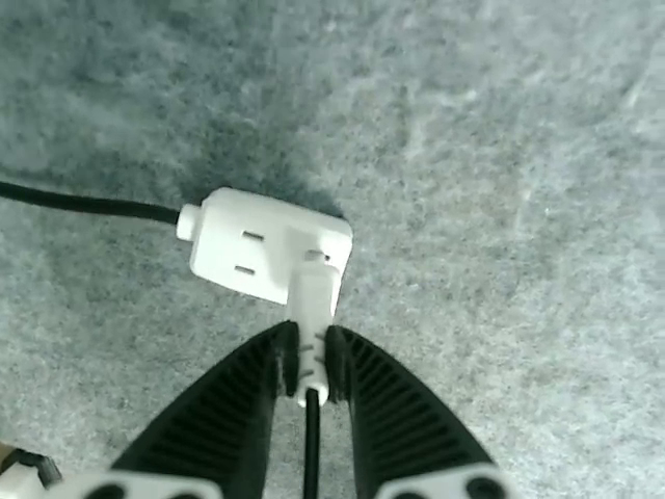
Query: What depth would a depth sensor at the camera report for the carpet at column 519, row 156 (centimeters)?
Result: The carpet at column 519, row 156 has a depth from the camera of 15.1 centimeters.
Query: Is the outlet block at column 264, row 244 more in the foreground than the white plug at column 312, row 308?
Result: no
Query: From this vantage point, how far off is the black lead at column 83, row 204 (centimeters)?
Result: The black lead at column 83, row 204 appears at a camera distance of 16.0 centimeters.
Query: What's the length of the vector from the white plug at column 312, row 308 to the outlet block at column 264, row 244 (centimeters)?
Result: The Euclidean distance from the white plug at column 312, row 308 to the outlet block at column 264, row 244 measures 3.3 centimeters.
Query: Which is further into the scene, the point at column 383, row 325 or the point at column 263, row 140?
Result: Of the point at column 383, row 325 and the point at column 263, row 140, the one sitting further away is the point at column 383, row 325.
